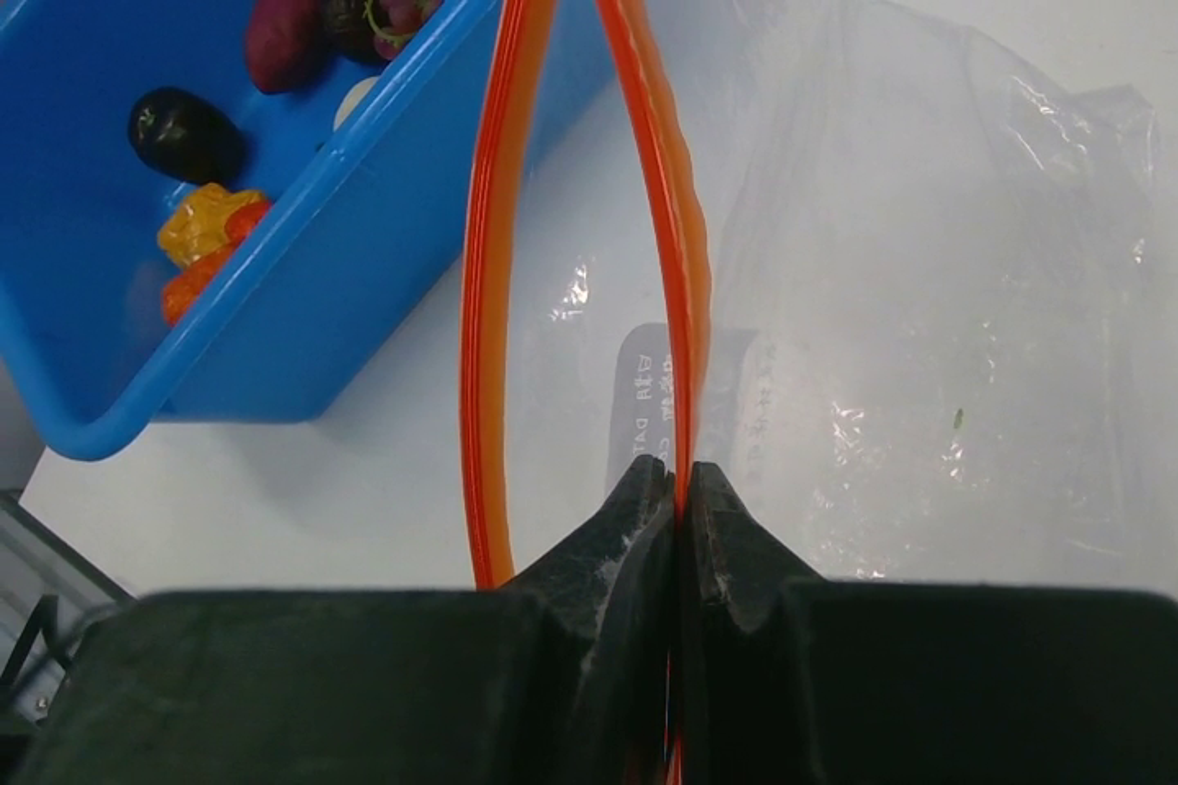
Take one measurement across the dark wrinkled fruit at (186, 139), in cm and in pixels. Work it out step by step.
Real size ≈ 5.6 cm
Opposite edges: (169, 175), (205, 102)
Apparent size = √((205 - 169)² + (175 - 102)²) = 81 px
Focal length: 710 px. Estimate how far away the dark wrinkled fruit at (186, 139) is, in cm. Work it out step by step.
Depth = focal length × real size / apparent size = 710 × 5.6 / 81 = 49.1 cm
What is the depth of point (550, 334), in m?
0.390
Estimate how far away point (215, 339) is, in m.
0.324
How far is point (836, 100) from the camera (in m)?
0.364
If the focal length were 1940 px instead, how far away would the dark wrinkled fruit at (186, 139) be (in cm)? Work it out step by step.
Depth = focal length × real size / apparent size = 1940 × 5.6 / 81 = 134.1 cm
